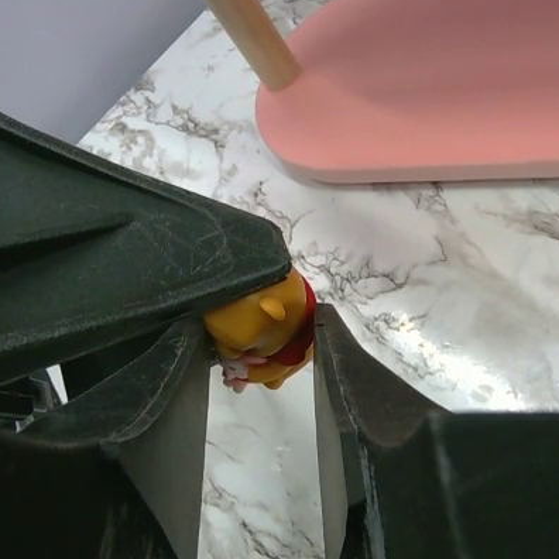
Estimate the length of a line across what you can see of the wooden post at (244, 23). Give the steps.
Actual size ≈ 2.9 cm
Edges: (228, 35), (264, 11)
Size in the image = √((264 - 228)² + (35 - 11)²) = 43 px
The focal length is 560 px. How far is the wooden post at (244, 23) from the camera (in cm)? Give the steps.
Distance = focal length · actual size / size in the image = 560 · 2.9 / 43 = 37.8 cm
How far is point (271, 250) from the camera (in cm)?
11.8
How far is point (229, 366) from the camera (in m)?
0.14
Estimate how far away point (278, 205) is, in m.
0.40
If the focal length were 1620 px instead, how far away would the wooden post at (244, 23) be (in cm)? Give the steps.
Distance = focal length · actual size / size in the image = 1620 · 2.9 / 43 = 109.3 cm
